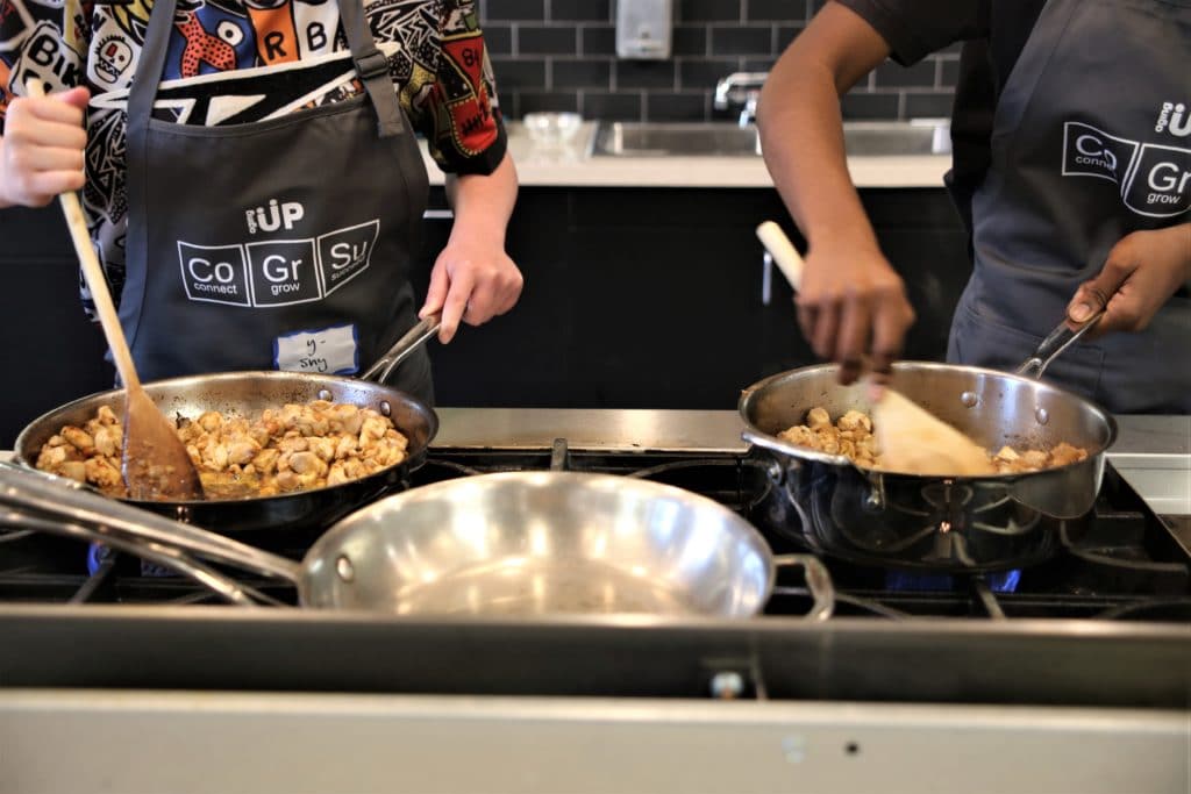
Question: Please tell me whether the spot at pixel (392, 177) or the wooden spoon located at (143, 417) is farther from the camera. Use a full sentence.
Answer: Checking the spot at pixel (392, 177) against the wooden spoon located at (143, 417), the farther from the camera turns out to be the spot at pixel (392, 177).

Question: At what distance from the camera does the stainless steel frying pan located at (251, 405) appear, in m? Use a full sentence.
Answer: The depth of the stainless steel frying pan located at (251, 405) is 1.41 m.

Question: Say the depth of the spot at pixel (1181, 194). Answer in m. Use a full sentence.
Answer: In camera coordinates, the spot at pixel (1181, 194) has a depth of 1.56 m.

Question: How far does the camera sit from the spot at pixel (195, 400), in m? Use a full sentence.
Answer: The distance from the camera to the spot at pixel (195, 400) is 1.40 m.

